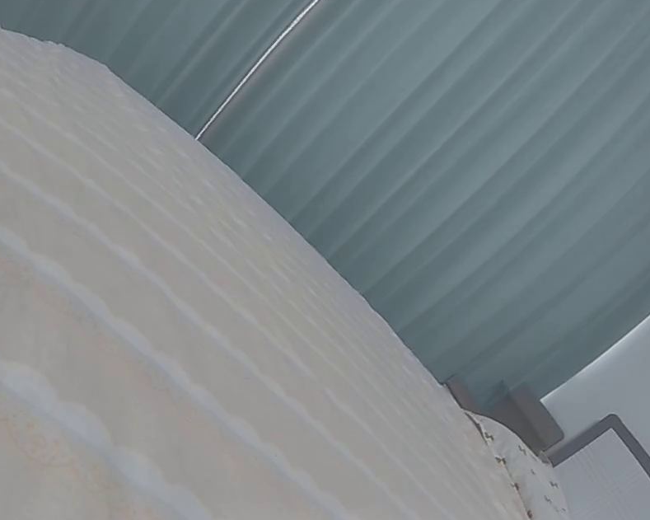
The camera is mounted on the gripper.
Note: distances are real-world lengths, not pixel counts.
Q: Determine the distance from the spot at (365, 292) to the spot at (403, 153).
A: The spot at (365, 292) and the spot at (403, 153) sit about 0.49 m from each other.
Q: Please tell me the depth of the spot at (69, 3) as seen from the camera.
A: From where the picture was taken, the spot at (69, 3) is about 1.20 m away.
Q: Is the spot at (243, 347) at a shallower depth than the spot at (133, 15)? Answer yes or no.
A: yes
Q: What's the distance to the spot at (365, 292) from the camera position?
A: Relative to the camera, the spot at (365, 292) sits at a depth of 1.64 m.
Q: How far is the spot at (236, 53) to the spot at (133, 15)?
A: The estimated distance from the spot at (133, 15) to the spot at (236, 53) is 0.34 m.
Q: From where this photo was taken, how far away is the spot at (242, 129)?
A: The spot at (242, 129) appears at a camera distance of 1.41 m.
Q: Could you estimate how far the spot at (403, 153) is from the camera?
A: From the viewpoint of this photo, the spot at (403, 153) is 1.52 m away.
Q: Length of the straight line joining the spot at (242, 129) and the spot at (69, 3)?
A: Measured in 3D, the distance from the spot at (242, 129) to the spot at (69, 3) is 0.71 m.
